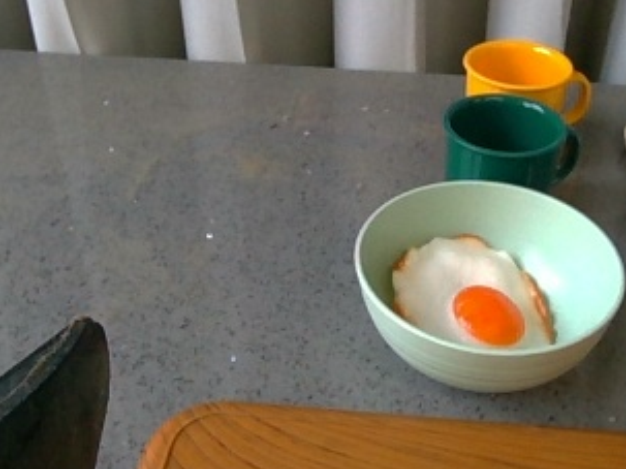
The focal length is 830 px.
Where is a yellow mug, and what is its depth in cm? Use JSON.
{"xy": [527, 69], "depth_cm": 61.0}
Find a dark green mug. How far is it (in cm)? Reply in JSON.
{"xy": [505, 120], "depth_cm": 52.6}
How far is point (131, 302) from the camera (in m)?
0.456
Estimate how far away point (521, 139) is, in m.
0.527
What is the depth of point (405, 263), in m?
0.444
